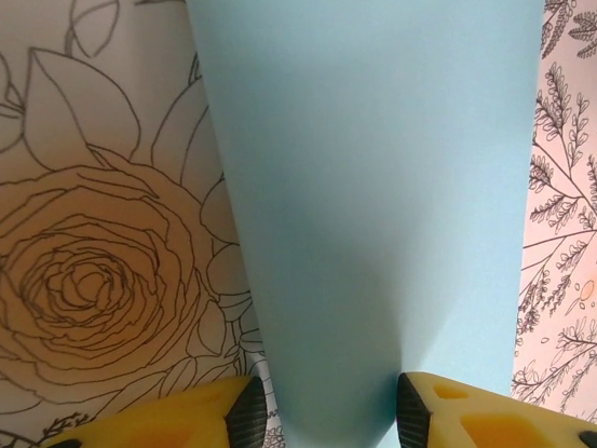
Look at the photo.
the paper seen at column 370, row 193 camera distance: 84 mm
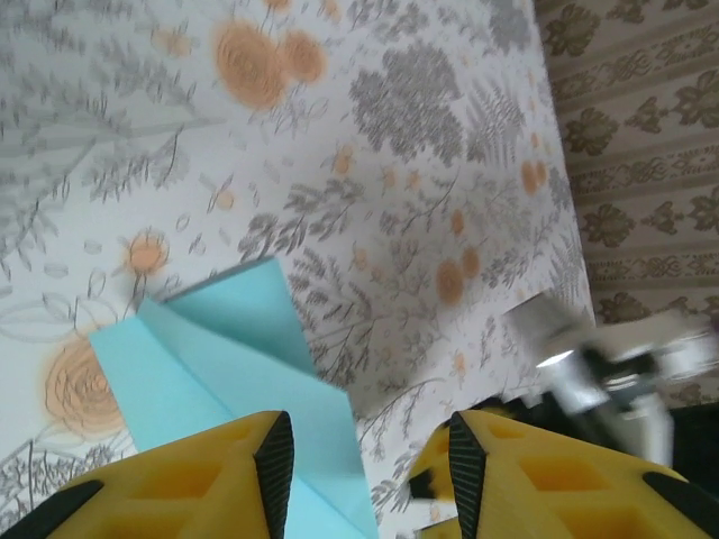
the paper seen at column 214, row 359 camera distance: 207 mm
